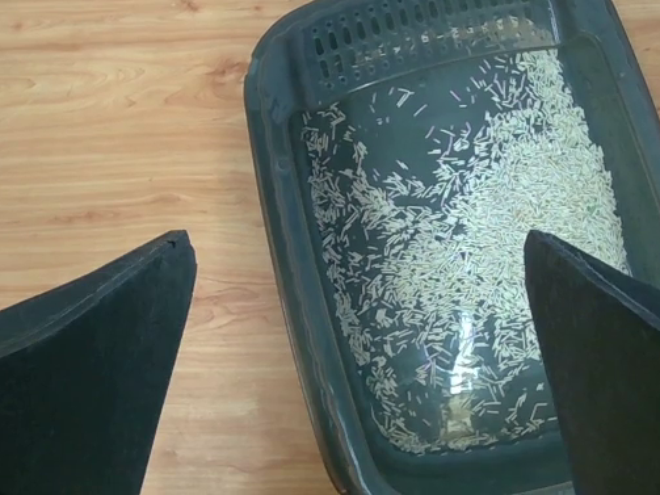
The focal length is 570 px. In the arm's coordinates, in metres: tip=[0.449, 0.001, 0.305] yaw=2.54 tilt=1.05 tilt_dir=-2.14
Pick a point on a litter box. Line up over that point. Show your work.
Litter box: at (455, 129)
Where the gripper would land: (374, 266)
Gap right in the picture: about 0.064 m
Gap up in the picture: about 0.103 m
Picture right, in the arm's axes = (cos(yaw), sin(yaw)) = (cos(2.54), sin(2.54)) = (-0.824, 0.566)
Picture up, in the arm's axes = (-sin(yaw), cos(yaw)) = (-0.566, -0.824)
Move = gap right * picture right + gap up * picture up = 0.064 * (-0.824, 0.566) + 0.103 * (-0.566, -0.824) = (-0.111, -0.049) m
Target = tip + move = (0.449, 0.001) + (-0.111, -0.049) = (0.338, -0.048) m
Length of the move = sqrt((-0.111)^2 + (-0.049)^2) = 0.121 m
Lined up before the move (within 0.02 m)? 0.121 >= 0.02, so no
